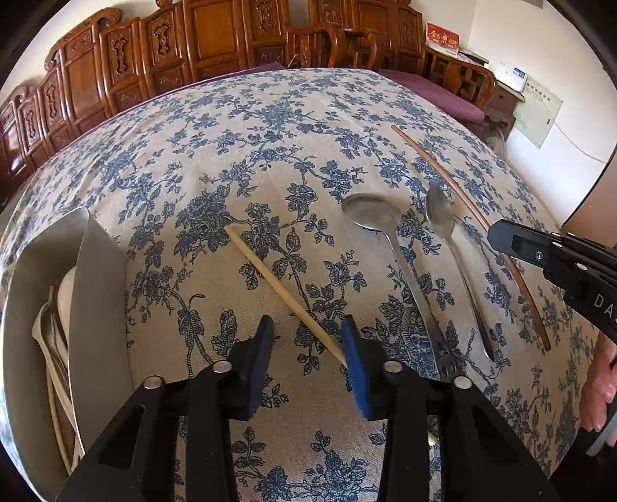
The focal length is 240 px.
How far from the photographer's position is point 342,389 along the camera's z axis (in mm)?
112

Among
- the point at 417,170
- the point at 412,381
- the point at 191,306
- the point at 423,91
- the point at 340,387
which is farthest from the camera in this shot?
the point at 423,91

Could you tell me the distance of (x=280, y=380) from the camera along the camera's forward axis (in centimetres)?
11.4

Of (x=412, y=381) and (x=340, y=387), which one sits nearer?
(x=412, y=381)

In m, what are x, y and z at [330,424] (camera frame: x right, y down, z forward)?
(0.011, 0.084, 0.102)

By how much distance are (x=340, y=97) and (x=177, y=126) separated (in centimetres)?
25.8

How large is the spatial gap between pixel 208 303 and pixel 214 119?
0.879 feet

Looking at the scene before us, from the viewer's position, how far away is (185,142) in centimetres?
23.5

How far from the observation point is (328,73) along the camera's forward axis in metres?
0.408

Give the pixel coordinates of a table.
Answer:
(269, 128)

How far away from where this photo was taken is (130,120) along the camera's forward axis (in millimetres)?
312

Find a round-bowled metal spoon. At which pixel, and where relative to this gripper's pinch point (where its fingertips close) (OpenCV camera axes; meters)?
(390, 235), offset (0.060, -0.054, 0.034)

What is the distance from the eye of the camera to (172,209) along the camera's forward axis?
0.176 meters

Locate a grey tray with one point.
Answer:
(98, 293)

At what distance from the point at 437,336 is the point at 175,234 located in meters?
0.197

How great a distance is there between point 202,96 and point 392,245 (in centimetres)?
43.0

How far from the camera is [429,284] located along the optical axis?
0.481 feet

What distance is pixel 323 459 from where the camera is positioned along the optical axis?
91 mm

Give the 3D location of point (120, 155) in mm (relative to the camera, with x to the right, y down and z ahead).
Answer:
(-271, -154, 235)

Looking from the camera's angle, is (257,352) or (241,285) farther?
(241,285)

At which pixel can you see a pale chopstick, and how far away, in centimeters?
[285, 293], 13.8 centimeters

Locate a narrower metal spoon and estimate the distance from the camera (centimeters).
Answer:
(449, 239), 16.7 centimeters
